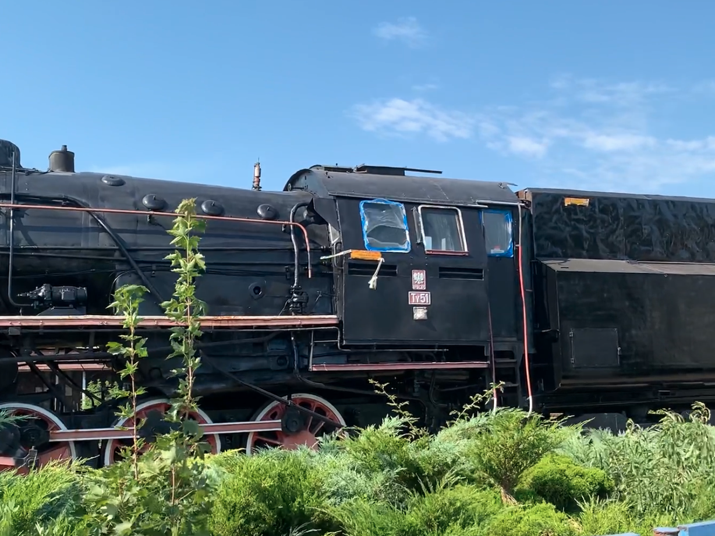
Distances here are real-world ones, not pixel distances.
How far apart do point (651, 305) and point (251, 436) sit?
498 centimetres

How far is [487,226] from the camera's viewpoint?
348 inches

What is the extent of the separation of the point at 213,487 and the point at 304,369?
3956mm

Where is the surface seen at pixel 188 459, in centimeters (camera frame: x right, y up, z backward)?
(-74, -84, -346)

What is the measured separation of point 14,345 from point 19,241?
1021 millimetres

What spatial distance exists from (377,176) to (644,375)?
3964 mm

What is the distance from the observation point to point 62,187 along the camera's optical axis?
797 cm

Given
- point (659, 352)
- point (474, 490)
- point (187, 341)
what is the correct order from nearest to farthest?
point (187, 341) < point (474, 490) < point (659, 352)

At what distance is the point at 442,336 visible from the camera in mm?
8324

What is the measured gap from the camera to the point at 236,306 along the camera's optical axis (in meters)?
8.12

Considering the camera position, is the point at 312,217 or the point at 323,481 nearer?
the point at 323,481

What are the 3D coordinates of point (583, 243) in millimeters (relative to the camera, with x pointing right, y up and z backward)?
(2892, 313, -9932)

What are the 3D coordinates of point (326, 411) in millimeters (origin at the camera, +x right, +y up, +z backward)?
(-331, -1535, -8339)

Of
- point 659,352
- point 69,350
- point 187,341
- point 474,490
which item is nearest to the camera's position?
point 187,341

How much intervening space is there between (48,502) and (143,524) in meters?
1.37

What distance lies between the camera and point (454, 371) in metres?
8.59

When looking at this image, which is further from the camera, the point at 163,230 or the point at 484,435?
the point at 163,230

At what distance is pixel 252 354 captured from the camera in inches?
313

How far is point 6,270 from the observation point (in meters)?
7.55

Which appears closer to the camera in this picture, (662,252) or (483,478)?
(483,478)

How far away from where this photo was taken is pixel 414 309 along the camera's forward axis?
825cm

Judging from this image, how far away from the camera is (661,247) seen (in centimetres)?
1036

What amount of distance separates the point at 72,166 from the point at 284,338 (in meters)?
3.17
